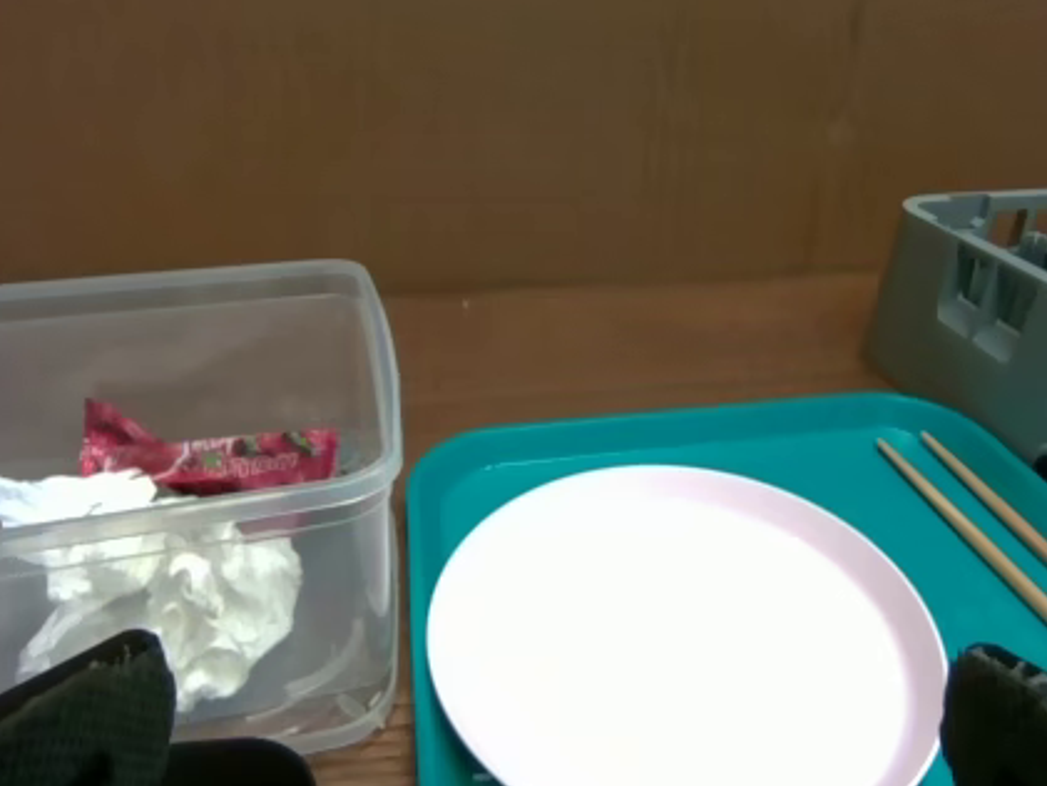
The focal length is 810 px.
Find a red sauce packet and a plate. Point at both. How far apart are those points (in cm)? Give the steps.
Red sauce packet: at (202, 466), depth ≈ 34.2 cm
Plate: at (690, 657), depth ≈ 30.2 cm
Gap across the image ≈ 21.2 cm
Depth gap = 34.2 - 30.2 = 4.0 cm
Distance = √(gap across the image² + depth gap²) = √(21.2² + 4.0²) = 21.6 cm
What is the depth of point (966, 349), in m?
0.443
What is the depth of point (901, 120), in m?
0.605
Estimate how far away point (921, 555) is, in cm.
36.1
